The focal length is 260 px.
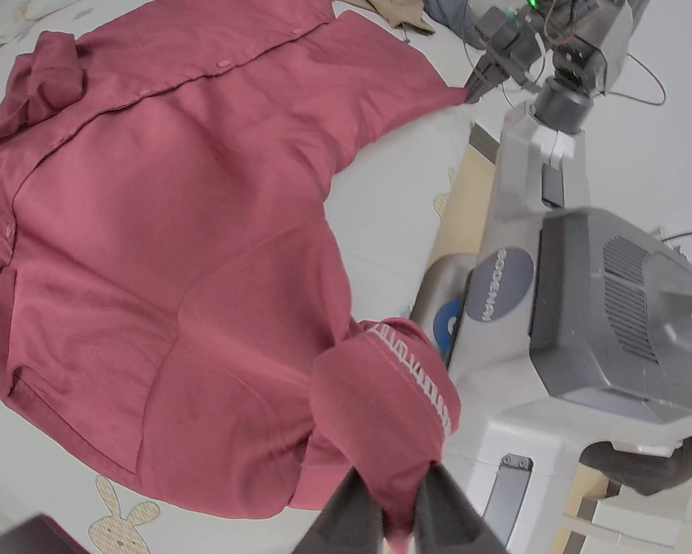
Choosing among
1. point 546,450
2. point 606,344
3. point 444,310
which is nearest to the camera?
point 606,344

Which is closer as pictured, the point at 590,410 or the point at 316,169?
the point at 590,410

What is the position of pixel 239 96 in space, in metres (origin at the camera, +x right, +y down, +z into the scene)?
(-0.109, -0.177, 0.226)

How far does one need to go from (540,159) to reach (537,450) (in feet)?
1.198

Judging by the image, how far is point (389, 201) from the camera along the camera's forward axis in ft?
0.845

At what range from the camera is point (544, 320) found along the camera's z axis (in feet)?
0.486

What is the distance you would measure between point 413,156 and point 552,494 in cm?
37.4

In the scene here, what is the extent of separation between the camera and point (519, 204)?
259mm

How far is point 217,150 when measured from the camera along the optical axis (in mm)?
213

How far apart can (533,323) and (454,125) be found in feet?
1.012

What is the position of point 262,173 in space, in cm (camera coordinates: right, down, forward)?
(-6.8, -8.3, 20.4)

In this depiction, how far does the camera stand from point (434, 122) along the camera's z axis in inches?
12.34

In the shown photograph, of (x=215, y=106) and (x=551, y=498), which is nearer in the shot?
(x=551, y=498)

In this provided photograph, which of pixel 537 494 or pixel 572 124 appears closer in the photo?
pixel 537 494

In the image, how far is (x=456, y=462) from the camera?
16.0 centimetres

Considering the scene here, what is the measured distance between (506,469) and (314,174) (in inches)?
11.63

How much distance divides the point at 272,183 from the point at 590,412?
0.305 metres

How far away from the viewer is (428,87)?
0.303 m

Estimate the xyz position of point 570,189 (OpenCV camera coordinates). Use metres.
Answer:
(0.290, -0.129, 0.260)

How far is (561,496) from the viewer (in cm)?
12.4

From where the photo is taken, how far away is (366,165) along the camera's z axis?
25.8cm

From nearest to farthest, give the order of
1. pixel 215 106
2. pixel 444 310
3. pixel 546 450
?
pixel 546 450 → pixel 215 106 → pixel 444 310

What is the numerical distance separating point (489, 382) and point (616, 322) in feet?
0.352
